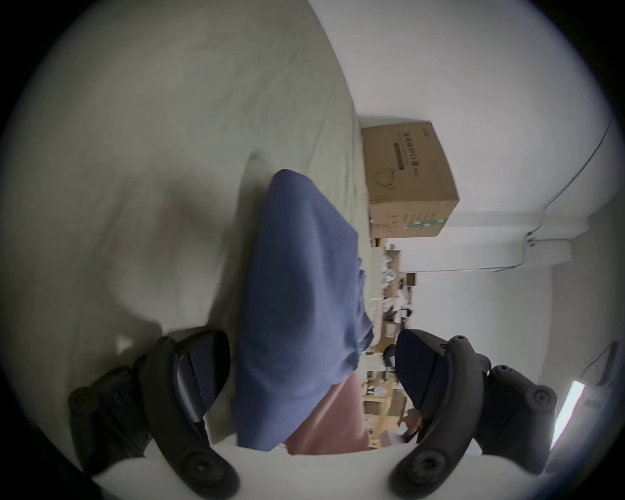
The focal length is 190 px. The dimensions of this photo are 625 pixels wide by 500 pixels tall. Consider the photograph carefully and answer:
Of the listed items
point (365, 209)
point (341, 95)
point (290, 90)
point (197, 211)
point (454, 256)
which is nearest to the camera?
point (197, 211)

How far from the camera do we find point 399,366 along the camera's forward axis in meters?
0.081

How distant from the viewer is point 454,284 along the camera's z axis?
255.8 cm

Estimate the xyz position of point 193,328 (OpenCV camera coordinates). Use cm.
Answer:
(-5.3, 3.4, 6.7)

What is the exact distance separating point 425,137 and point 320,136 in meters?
1.069

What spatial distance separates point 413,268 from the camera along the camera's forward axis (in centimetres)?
279.1

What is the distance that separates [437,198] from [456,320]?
2.840 m

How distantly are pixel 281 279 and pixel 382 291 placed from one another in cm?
92.0

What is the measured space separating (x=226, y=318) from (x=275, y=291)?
0.032 m

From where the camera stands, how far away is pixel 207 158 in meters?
0.073

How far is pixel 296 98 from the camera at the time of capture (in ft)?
0.517

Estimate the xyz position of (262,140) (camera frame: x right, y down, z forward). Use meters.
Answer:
(-0.035, -0.077, 0.112)

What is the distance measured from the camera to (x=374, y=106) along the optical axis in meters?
0.857

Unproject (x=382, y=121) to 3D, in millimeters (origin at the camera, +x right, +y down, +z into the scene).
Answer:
(454, -843, 957)

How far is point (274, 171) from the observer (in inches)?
5.09

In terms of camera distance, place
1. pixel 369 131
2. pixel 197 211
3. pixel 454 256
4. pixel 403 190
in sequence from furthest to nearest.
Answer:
pixel 454 256
pixel 369 131
pixel 403 190
pixel 197 211

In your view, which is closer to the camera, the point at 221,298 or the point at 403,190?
the point at 221,298

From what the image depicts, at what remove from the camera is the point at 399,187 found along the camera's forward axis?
850 millimetres

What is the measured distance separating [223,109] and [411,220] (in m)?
1.120

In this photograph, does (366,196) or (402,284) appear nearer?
(366,196)

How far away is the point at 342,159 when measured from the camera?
1.140 ft

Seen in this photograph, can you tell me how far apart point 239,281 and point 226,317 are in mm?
21

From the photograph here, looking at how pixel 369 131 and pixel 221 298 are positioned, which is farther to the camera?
pixel 369 131
